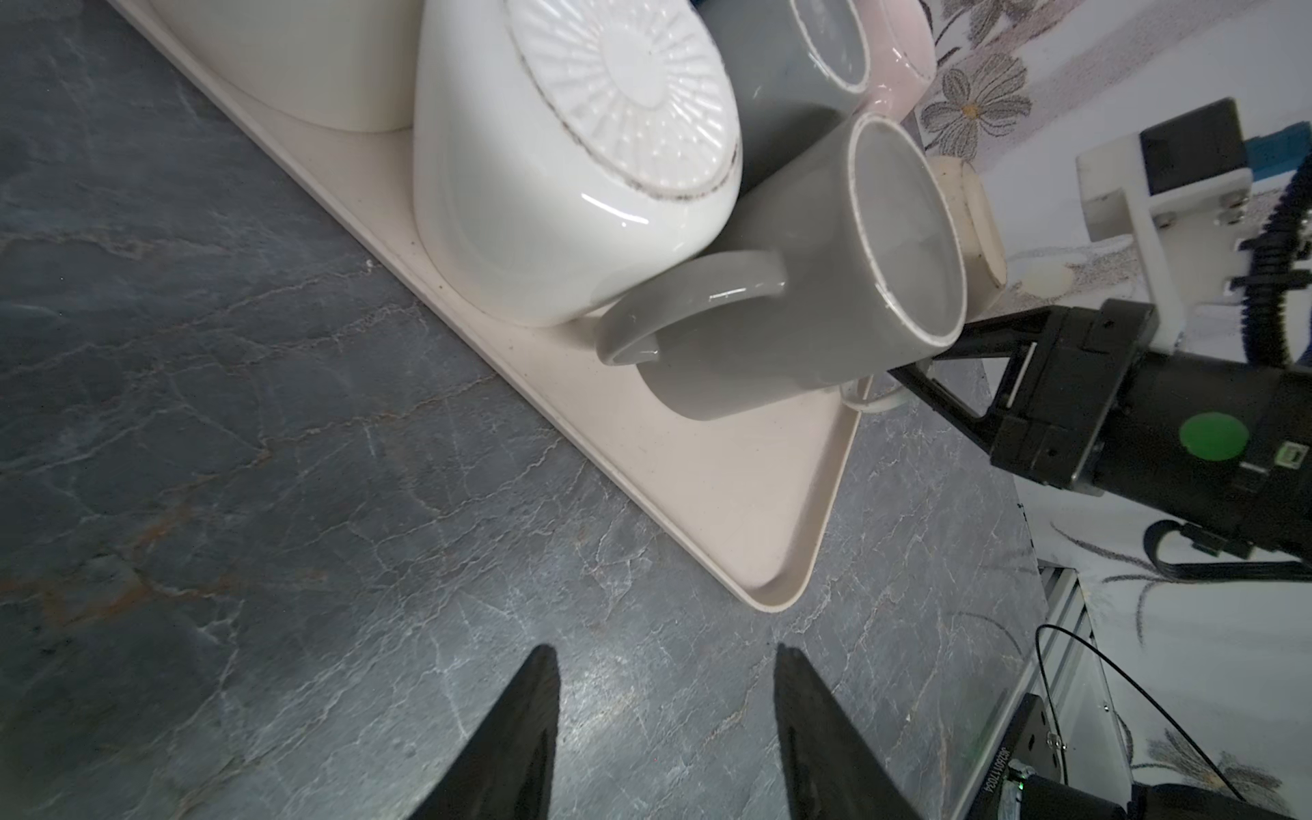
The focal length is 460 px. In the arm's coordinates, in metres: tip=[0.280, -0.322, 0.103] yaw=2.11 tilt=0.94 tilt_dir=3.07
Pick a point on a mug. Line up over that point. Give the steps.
Mug: pixel (822, 294)
Where the gripper would land: (511, 611)
Offset right in the image ≈ 0.045 m
Offset up in the image ≈ 0.086 m
Image right, in the arm's axes = (cos(yaw), sin(yaw)) = (cos(2.11), sin(2.11)) = (-0.513, 0.858)
Image up, in the arm's axes = (-sin(yaw), cos(yaw)) = (-0.858, -0.513)
Move = offset right · image right + offset up · image up = 0.045 · (-0.513, 0.858) + 0.086 · (-0.858, -0.513) = (-0.097, -0.006) m
Target = tip + move = (0.280, -0.322) + (-0.097, -0.006) = (0.183, -0.328) m
Distance to move = √((-0.097)² + (-0.006)²) = 0.097 m
Already lined up (within 0.02 m)? 0.097 ≥ 0.02, so no
